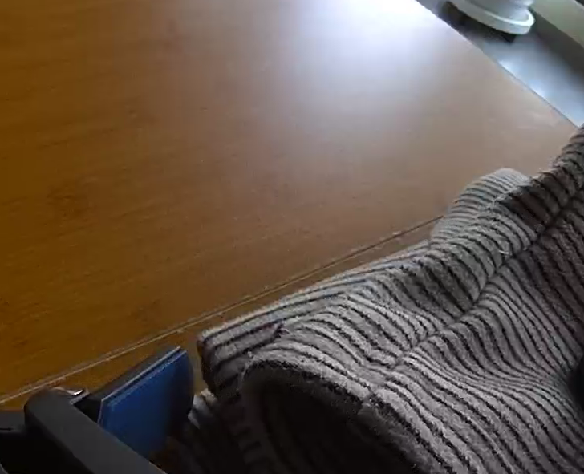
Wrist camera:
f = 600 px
Question: Point (345,30) vs point (201,447), which is nearer the lens?
Answer: Point (201,447)

Question: Estimate how far from the lens point (391,133) is. Measure in cm.
Answer: About 29.0 cm

Question: Camera distance of point (180,408)? Measure in cm.
Answer: About 12.9 cm

Question: In the actual world, point (345,30) is how far from point (201,447)? Measure in cm.
Answer: About 29.1 cm

Question: depth from camera for point (310,199)
Measure in cm.
Answer: About 24.2 cm

Question: I want to know how far point (14,283) is from the camera. Measure in cm.
Answer: About 18.0 cm

Question: What depth does the camera see point (427,156) at? Measure in cm.
Answer: About 28.4 cm

Question: Using depth, how far is point (14,283) from point (310,199)? Measure in cm.
Answer: About 12.0 cm

